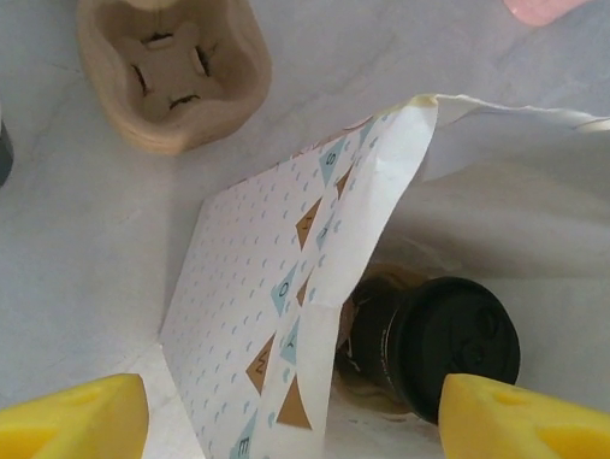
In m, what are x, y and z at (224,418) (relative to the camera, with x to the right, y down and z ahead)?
(-0.024, 0.056, 0.141)

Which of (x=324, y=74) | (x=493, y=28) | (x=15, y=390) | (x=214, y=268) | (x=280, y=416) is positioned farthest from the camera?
(x=493, y=28)

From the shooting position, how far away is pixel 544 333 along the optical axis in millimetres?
295

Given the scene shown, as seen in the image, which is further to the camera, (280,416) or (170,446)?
(170,446)

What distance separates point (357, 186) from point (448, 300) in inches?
7.26

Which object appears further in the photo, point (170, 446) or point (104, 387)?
point (170, 446)

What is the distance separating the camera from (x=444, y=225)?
0.990 feet

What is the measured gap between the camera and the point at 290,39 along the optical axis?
390 mm

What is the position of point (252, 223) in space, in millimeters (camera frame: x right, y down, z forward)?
(-23, -3, 207)

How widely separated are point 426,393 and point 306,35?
0.964 feet

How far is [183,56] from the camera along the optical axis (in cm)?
31.6

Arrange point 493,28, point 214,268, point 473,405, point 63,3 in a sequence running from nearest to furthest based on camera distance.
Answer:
point 473,405, point 214,268, point 63,3, point 493,28

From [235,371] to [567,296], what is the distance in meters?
0.228

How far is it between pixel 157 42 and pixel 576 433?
314mm

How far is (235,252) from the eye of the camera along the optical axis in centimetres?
21.2

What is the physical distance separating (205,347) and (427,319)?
135 mm

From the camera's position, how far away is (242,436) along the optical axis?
12.3cm

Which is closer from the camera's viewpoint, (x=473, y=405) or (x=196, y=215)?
(x=473, y=405)

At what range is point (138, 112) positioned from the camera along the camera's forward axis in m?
0.282

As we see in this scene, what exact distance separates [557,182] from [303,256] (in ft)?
0.388

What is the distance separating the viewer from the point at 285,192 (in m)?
0.179

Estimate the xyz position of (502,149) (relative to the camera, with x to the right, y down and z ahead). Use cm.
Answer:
(6.5, -2.6, 15.7)

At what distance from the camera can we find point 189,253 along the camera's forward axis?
1.089ft
